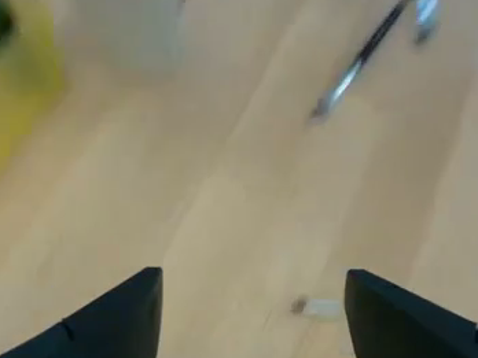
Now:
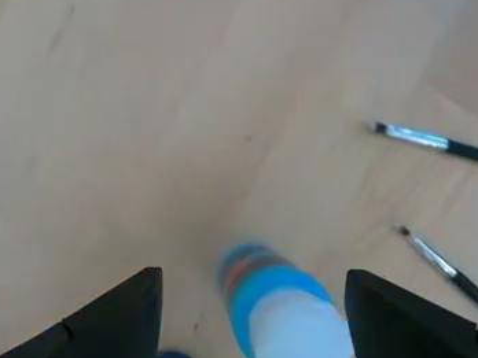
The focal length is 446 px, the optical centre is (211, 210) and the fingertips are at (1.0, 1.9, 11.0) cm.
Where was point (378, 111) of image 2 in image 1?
[296, 291]
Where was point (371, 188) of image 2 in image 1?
[302, 357]
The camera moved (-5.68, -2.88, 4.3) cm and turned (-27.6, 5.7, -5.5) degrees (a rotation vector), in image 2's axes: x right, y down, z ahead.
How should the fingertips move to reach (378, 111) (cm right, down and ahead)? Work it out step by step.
In image 1: (296, 291)
Lens distortion: small
Without the rotation = (296, 291) rotated by (27.6, -5.7, 5.5) degrees = (254, 77)
Shift in x = 254 - 378 = -124 px
Pixels from centre = 254 - 211 = 43 px
Depth = (focal length * move right - pixels from centre * move ahead) / shift = (446 * (-5.68) - 43 * 4.3) / (-124) = (-2533.28 - 184.9) / (-124) = -2718.18 / (-124) = 21.9 cm
Right of the camera = (x - centre x) * depth / focal length = (378 - 211) * 21.9 / 446 = 8.2 cm
Down from the camera = (y - centre y) * depth / focal length = (111 - 210) * 21.9 / 446 = -4.9 cm
From the fingertips = (right, down, depth) - fingertips = (8.2, -4.9, 21.9) - (1.0, 1.9, 11.0) = (7.2, -6.8, 10.9) cm
Between the fingers? no
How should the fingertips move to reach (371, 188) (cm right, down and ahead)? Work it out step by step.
In image 1: (302, 357)
Lens distortion: small
Without the rotation = (302, 357) rotated by (27.6, -5.7, 5.5) degrees = (250, 142)
Shift in x = 250 - 371 = -121 px
Pixels from centre = 250 - 211 = 39 px
Depth = (focal length * move right - pixels from centre * move ahead) / shift = (446 * (-5.68) - 39 * 4.3) / (-121) = (-2533.28 - 167.7) / (-121) = -2700.98 / (-121) = 22.3 cm
Right of the camera = (x - centre x) * depth / focal length = (371 - 211) * 22.3 / 446 = 8.0 cm
Down from the camera = (y - centre y) * depth / focal length = (188 - 210) * 22.3 / 446 = -1.1 cm
From the fingertips = (right, down, depth) - fingertips = (8.0, -1.1, 22.3) - (1.0, 1.9, 11.0) = (7.0, -3.0, 11.3) cm
Between the fingers? no
